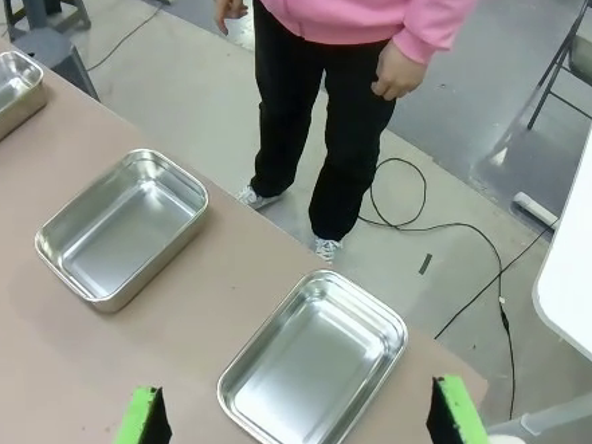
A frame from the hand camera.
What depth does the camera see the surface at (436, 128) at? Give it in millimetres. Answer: 2037
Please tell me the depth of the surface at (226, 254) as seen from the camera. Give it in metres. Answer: 0.568
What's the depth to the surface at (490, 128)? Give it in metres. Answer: 2.094
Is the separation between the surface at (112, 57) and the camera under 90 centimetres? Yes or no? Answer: No.
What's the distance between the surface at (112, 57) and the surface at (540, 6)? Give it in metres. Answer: 2.829
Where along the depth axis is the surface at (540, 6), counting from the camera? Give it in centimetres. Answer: 292.0
